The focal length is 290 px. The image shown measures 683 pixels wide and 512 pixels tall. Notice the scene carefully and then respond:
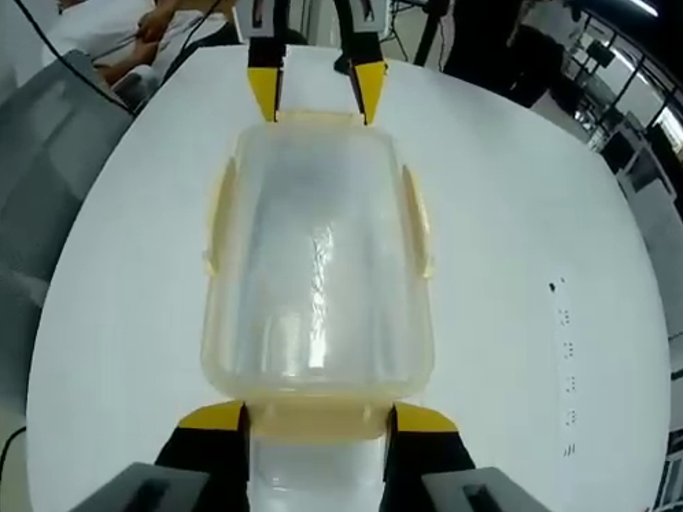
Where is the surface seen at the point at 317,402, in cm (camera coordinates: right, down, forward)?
(-0.9, 6.1, 10.8)

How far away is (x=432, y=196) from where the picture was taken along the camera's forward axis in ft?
1.060

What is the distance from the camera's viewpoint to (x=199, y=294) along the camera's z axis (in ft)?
0.735

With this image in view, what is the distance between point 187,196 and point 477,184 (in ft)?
1.177

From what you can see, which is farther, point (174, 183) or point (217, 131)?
point (217, 131)

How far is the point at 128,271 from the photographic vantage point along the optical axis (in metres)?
0.219

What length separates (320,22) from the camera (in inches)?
56.62

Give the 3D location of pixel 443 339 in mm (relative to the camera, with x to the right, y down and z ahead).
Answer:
(94, 75, 244)

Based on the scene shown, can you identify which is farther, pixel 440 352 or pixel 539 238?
pixel 539 238

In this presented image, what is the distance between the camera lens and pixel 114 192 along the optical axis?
255 mm

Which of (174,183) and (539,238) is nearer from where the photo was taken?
(174,183)

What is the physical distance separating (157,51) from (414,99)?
778 mm

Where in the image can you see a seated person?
(106, 22)

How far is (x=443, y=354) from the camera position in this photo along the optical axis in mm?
237

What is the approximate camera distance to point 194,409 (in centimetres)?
18.0

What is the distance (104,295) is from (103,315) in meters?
0.019

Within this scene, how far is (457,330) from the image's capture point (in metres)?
0.250

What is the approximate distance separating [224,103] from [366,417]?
419mm
